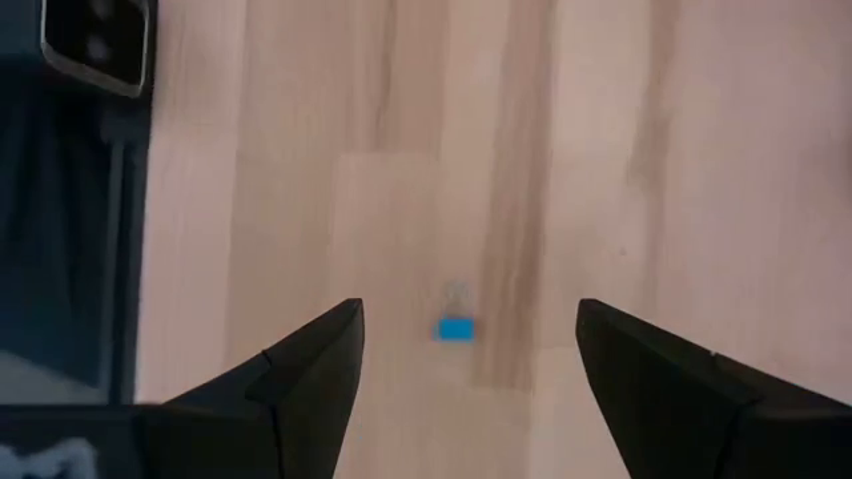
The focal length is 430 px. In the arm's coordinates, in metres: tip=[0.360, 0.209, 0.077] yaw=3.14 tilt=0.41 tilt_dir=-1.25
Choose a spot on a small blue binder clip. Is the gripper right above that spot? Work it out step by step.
Small blue binder clip: pixel (454, 327)
Where the gripper would land: (477, 287)
Error right in the image: about -0.010 m
Error up in the image: about -0.017 m
Image right, in the arm's axes = (cos(yaw), sin(yaw)) = (cos(3.14), sin(3.14)) = (-1.000, 0.002)
Image up, in the arm's axes = (-sin(yaw), cos(yaw)) = (-0.002, -1.000)
Move = error right * image right + error up * image up = -0.010 * (-1.000, 0.002) + (-0.017) * (-0.002, -1.000) = (0.010, 0.017) m
Target = tip + move = (0.360, 0.209) + (0.010, 0.017) = (0.370, 0.226) m
Distance to move = sqrt(0.010^2 + 0.017^2) = 0.01972 m
Lined up (within 0.02 m)? 0.01972 < 0.02, so yes
